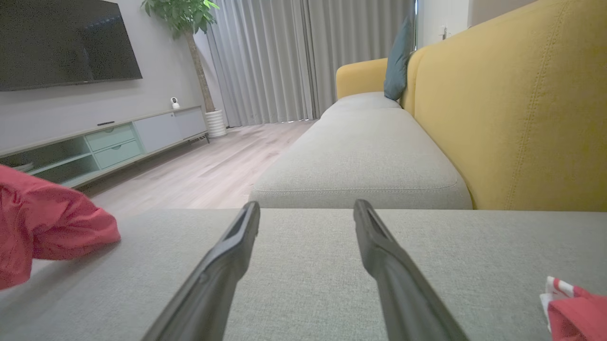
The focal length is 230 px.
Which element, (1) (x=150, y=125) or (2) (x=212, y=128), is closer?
(1) (x=150, y=125)

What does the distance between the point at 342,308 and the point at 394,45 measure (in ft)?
6.255

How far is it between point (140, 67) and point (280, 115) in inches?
76.05

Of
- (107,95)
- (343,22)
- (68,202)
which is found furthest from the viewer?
(343,22)

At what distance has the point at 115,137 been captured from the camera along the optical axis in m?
1.982

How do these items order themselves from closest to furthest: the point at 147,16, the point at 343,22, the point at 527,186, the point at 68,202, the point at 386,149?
1. the point at 68,202
2. the point at 527,186
3. the point at 386,149
4. the point at 147,16
5. the point at 343,22

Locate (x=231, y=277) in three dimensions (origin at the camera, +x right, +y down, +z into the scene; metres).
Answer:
(-0.025, 0.030, 0.080)

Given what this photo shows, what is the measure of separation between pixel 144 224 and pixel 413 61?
1614 mm

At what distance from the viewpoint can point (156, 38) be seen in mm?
2707

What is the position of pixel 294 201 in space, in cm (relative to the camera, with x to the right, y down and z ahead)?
(-2.5, 3.2, 59.2)

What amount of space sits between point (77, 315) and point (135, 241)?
15.6 centimetres

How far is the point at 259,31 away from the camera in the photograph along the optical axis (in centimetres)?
337.9

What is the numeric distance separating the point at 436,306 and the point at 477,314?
7.55 inches

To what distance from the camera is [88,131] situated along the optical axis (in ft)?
5.791

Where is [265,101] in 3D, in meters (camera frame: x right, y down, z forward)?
(-0.629, -1.429, 3.795)

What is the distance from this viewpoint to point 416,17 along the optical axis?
9.193 feet

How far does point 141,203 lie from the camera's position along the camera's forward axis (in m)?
1.555

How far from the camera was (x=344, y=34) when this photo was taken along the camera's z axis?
124.19 inches

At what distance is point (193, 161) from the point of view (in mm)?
2377

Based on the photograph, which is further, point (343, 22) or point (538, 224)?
point (343, 22)

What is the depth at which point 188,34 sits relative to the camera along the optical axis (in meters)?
2.974

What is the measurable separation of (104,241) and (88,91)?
2535 millimetres

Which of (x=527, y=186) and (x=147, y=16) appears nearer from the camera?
(x=527, y=186)
